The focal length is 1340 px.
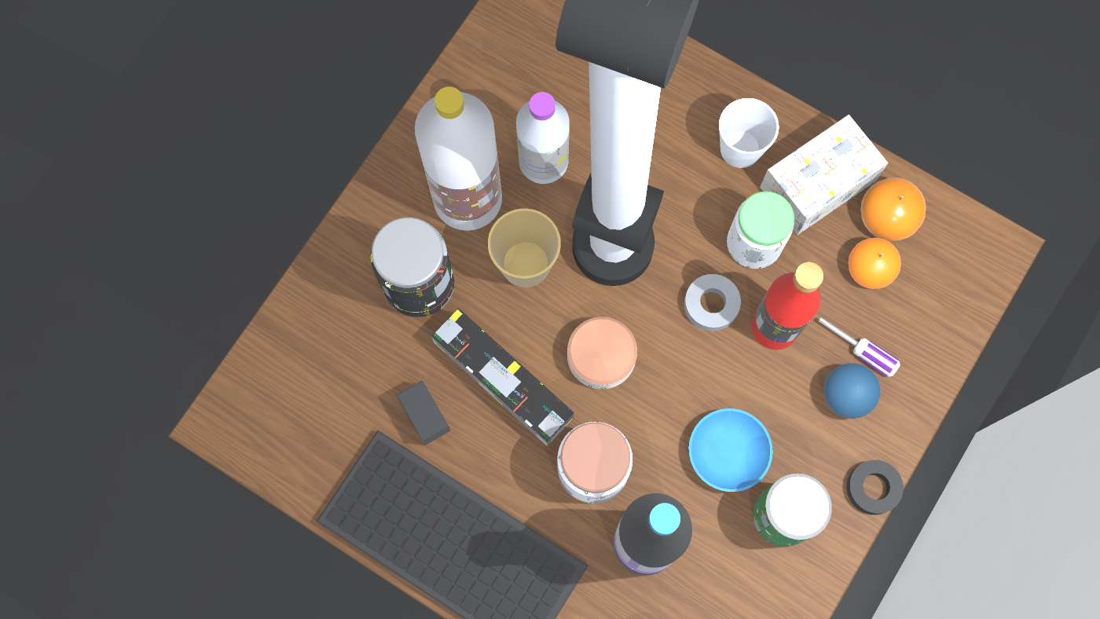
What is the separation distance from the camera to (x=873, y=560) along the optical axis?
2.48 m

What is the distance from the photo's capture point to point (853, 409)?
158.1 centimetres

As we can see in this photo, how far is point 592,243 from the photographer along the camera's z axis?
1634 millimetres

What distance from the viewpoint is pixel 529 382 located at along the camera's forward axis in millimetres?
1606

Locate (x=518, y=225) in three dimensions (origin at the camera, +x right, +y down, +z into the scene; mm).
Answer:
(-39, -103, 1642)

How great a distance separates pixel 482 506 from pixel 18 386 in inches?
53.37

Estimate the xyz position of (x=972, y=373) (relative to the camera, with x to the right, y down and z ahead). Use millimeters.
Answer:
(810, 123, 2563)

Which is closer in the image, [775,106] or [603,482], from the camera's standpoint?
[603,482]

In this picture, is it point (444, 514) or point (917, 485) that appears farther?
point (917, 485)

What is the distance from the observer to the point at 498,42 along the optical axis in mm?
1759

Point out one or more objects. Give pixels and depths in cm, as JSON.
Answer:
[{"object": "jar", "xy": [594, 462], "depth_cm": 152.1}]

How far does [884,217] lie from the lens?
1630 millimetres

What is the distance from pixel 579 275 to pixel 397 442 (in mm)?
308

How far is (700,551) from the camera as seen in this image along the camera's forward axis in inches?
62.73

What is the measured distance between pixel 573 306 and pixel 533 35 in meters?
0.37

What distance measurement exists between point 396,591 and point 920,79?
145.3cm

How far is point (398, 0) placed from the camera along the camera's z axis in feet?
9.07

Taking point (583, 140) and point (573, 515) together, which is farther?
point (583, 140)
